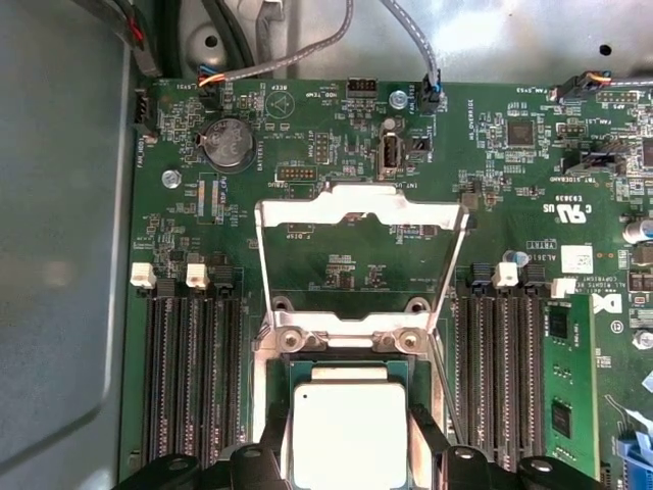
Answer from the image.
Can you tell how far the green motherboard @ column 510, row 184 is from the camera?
The green motherboard @ column 510, row 184 sits about 16.9 cm away.

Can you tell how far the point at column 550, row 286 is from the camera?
The point at column 550, row 286 sits about 15.0 cm away.

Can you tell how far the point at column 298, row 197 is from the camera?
The point at column 298, row 197 sits about 16.8 cm away.

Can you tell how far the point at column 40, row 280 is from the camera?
The point at column 40, row 280 sits about 11.8 cm away.

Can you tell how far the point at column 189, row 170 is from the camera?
The point at column 189, row 170 sits about 16.8 cm away.

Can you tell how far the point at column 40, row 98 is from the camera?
The point at column 40, row 98 sits about 11.7 cm away.

